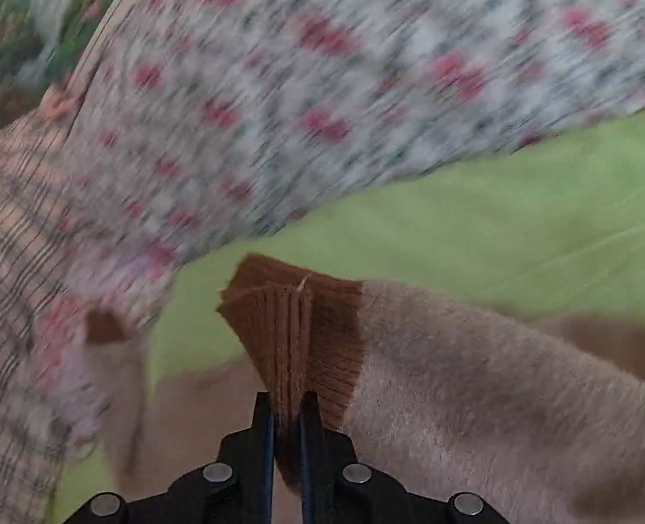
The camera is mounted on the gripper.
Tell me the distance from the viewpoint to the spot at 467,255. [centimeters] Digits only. 29
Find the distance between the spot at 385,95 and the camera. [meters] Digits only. 0.34
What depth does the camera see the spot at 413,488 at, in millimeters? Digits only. 143
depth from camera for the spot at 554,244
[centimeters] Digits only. 24
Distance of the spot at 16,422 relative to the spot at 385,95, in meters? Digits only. 0.76
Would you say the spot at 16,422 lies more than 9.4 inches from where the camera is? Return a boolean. True
